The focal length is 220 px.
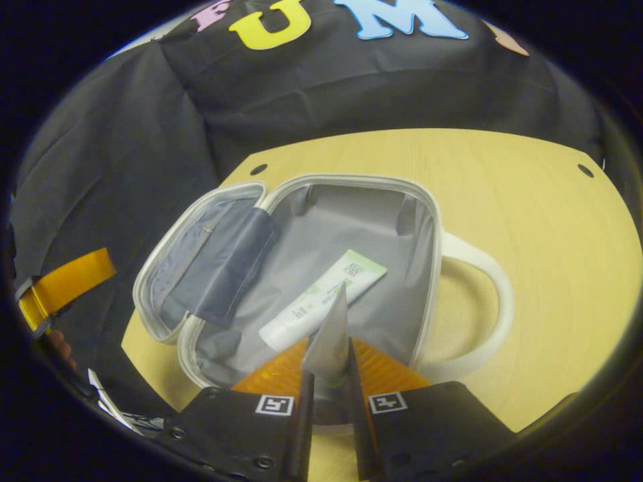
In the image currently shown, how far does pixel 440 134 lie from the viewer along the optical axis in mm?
382

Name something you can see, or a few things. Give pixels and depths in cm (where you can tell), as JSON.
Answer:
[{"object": "mesh zip pocket", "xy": [207, 248]}, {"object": "wooden table", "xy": [534, 221]}, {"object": "white suitcase", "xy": [427, 221]}, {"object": "pale grey tube", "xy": [332, 331]}, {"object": "green-and-white tube", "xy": [321, 298], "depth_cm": 22.5}, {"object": "handle", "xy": [477, 321], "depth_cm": 15.2}]

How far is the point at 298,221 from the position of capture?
30.9 cm

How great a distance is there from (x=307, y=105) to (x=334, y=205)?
568 mm

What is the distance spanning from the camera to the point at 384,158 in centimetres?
37.4

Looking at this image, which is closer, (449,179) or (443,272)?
(443,272)

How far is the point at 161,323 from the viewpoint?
0.240 meters

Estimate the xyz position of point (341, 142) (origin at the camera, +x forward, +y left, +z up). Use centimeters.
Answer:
(48.8, -4.8, 28.6)

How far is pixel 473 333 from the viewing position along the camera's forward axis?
147mm

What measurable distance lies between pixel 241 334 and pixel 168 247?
10.79 inches

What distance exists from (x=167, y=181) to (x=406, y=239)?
81.2 centimetres

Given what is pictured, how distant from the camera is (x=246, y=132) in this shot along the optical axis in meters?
0.744

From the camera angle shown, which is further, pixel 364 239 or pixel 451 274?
pixel 364 239

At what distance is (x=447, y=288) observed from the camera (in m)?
0.192

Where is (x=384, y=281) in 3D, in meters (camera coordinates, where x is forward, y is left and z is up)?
(0.228, -0.071, -0.051)

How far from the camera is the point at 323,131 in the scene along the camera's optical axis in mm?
667

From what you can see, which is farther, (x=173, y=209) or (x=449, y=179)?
(x=173, y=209)

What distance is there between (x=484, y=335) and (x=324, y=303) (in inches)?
6.89
